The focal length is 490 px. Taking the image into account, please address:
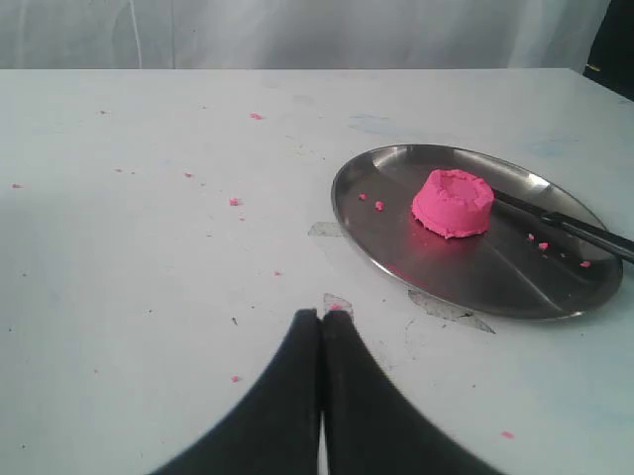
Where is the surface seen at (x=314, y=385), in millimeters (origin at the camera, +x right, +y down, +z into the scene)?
(0, 29, 84)

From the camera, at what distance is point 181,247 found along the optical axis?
0.386m

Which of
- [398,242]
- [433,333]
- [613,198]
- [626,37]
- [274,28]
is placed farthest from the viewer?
[626,37]

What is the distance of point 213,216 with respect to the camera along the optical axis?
16.71 inches

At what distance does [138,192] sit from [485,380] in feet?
1.054

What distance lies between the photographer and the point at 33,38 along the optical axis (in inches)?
25.89

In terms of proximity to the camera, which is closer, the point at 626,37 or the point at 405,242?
the point at 405,242

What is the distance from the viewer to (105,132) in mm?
521

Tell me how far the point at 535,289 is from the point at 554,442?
5.42 inches

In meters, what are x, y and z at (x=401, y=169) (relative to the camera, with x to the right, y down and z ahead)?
(0.093, -0.049, 0.526)

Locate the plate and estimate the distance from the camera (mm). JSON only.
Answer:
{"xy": [466, 282], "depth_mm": 396}

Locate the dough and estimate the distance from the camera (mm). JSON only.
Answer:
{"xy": [453, 203], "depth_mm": 420}

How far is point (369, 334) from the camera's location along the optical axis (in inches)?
13.33

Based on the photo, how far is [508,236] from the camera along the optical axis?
0.458m

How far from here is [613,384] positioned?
0.332 m

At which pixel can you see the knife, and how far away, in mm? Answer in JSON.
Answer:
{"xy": [580, 231], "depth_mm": 435}

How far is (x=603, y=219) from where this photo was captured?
19.94 inches

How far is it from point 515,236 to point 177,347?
1.047ft

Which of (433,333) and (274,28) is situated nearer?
(433,333)

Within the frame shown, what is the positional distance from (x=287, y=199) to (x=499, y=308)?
0.207 meters
